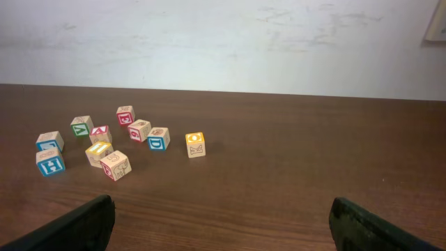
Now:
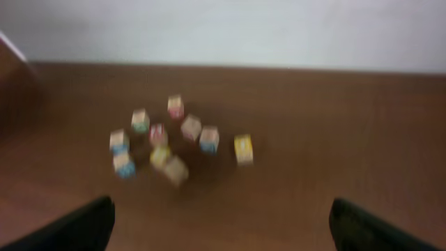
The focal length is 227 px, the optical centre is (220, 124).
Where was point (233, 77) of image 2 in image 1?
[188, 95]
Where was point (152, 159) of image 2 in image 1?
[88, 151]
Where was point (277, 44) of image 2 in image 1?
[230, 66]
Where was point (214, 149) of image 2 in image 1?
[163, 146]
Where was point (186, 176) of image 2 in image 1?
[128, 169]
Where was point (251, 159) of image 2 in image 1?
[203, 151]
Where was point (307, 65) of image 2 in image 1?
[257, 87]
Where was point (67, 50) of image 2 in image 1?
[10, 69]
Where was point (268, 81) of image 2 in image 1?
[222, 98]
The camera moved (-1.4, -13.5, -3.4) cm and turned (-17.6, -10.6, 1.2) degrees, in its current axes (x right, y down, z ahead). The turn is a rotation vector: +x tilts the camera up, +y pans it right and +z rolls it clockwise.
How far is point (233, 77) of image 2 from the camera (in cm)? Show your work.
Same point in image 1: (188, 95)
Lens distortion: small
With the camera's turn undone = (188, 95) rotated by (17.6, 10.6, -1.2) degrees = (228, 20)
Shift in y = 20 − 77 = -57 px
Pixels from centre = 20 − 124 = -104 px
Depth = (focal length × move down − pixels from centre × move ahead) / shift = (227 × (-13.5) − (-104) × (-3.4)) / (-57) = (-3064.5 − 353.6) / (-57) = -3418.1 / (-57) = 60.0 cm
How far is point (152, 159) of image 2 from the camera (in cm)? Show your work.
Same point in image 1: (88, 151)
Lens distortion: small
With the camera's turn undone = (88, 151) rotated by (17.6, 10.6, -1.2) degrees = (138, 83)
Shift in y = 83 − 159 = -76 px
Pixels from centre = 83 − 124 = -41 px
Depth = (focal length × move down − pixels from centre × move ahead) / shift = (227 × (-13.5) − (-41) × (-3.4)) / (-76) = (-3064.5 − 139.4) / (-76) = -3203.9 / (-76) = 42.2 cm
